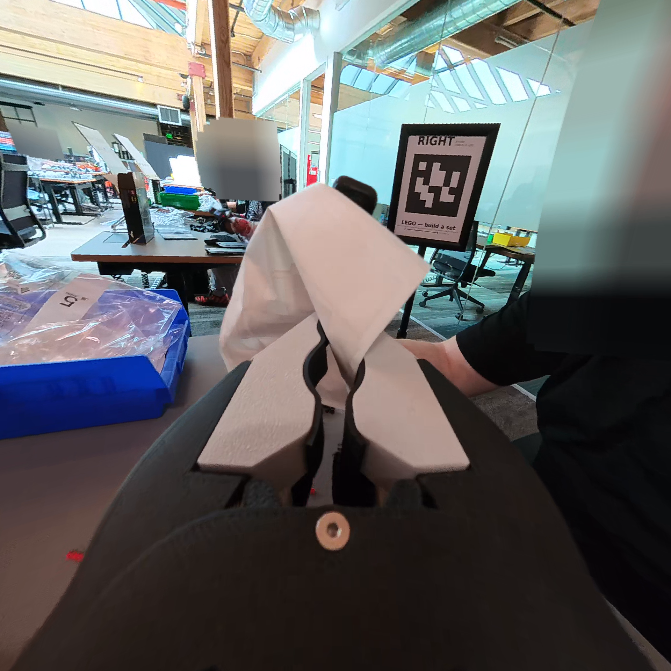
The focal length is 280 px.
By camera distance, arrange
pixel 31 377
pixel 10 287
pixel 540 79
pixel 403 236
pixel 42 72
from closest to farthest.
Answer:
pixel 31 377 → pixel 10 287 → pixel 403 236 → pixel 540 79 → pixel 42 72

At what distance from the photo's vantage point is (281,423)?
0.240 ft

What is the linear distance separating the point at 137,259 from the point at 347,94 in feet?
11.47

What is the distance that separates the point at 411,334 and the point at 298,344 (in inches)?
93.90

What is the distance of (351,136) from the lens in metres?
3.33

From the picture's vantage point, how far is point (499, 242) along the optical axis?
9.176ft

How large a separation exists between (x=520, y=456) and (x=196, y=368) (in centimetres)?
47.8

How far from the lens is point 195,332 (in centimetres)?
203.0

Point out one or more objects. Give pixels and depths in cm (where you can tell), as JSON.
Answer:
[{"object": "white sticker sheet", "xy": [319, 276], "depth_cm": 10.5}, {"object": "blue bin", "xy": [87, 392], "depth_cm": 30.8}, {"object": "bare forearm", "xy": [441, 362]}]

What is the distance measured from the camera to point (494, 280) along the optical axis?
4.07m

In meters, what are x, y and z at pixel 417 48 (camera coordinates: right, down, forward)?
(0.825, -2.904, 2.848)

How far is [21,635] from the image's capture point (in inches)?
7.35

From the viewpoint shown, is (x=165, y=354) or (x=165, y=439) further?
(x=165, y=354)

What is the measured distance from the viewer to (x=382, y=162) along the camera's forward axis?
2.92 metres

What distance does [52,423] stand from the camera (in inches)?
12.48

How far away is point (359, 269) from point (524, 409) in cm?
194.3

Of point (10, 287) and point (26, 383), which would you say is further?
point (10, 287)

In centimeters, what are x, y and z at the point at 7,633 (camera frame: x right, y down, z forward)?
(-21.8, 19.8, 18.7)
